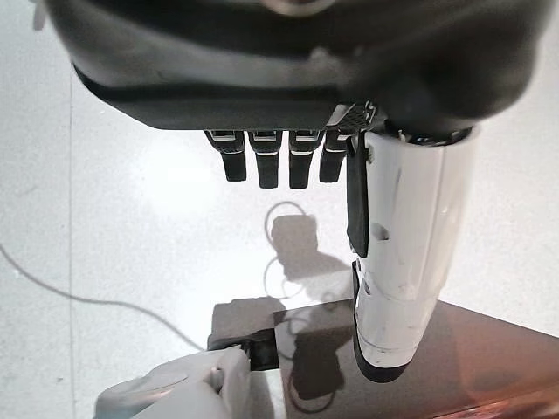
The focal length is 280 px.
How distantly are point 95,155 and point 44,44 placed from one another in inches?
12.92

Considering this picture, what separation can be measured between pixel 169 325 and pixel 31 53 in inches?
27.76

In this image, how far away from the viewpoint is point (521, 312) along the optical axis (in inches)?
20.59

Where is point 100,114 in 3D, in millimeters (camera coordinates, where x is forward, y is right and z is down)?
(624, -411, -198)

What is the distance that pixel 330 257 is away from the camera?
54.5cm

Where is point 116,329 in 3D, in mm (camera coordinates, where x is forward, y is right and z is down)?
(503, -302, 221)

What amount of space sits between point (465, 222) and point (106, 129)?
0.78 meters

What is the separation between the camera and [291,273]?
535mm

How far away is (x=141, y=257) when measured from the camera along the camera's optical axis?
0.54 m

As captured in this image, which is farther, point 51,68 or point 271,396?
point 51,68

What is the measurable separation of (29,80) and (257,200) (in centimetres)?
59.6

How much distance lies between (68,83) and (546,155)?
3.514 ft

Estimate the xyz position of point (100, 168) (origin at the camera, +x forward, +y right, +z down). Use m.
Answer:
(0.593, -0.389, -0.077)

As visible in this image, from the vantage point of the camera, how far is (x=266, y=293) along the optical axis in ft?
1.71

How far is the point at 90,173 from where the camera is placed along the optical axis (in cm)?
59.0

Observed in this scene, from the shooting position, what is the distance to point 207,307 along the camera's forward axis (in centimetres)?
51.3

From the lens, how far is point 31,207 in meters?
0.57

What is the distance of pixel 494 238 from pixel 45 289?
86.6cm

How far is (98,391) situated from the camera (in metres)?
0.48
